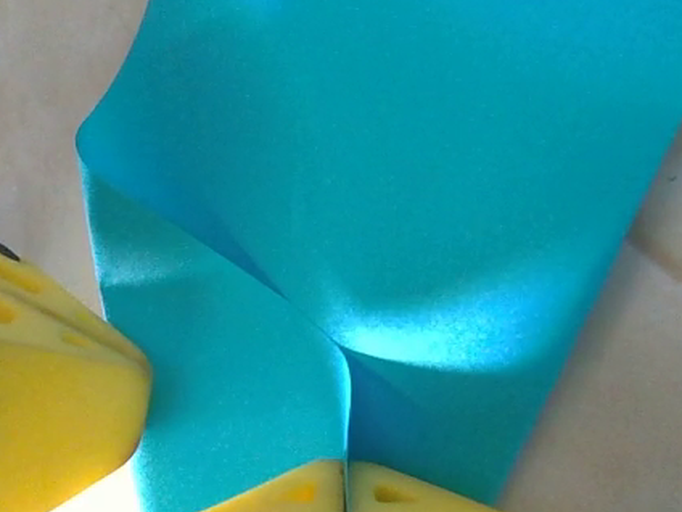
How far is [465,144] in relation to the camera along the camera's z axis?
0.278 feet

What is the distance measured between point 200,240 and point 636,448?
0.07 meters

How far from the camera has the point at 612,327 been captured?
2.98 inches

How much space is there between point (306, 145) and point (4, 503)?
0.06 metres

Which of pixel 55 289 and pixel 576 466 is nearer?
pixel 576 466

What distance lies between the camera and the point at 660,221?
0.07 meters

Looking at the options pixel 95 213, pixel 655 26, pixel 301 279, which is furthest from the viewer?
pixel 95 213

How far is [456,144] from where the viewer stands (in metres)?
0.09

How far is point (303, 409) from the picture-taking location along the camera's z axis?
3.84 inches

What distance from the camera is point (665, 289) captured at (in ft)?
0.24

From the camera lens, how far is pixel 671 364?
0.237ft

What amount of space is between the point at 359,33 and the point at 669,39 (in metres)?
0.04

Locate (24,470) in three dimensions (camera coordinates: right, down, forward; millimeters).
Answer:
(-41, 28, 81)

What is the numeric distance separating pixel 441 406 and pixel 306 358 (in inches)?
0.90

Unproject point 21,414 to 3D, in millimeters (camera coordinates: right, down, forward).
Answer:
(-40, 20, 79)

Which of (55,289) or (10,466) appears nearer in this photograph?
(10,466)

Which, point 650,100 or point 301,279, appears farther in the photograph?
point 301,279

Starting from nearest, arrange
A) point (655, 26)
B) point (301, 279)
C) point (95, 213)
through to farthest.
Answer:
1. point (655, 26)
2. point (301, 279)
3. point (95, 213)

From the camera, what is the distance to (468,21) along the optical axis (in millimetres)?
84

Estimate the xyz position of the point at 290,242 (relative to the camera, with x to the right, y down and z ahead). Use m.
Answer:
(-0.008, -0.002, 0.100)

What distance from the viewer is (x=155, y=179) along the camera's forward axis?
11.6 centimetres

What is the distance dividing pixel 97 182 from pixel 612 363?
97 mm
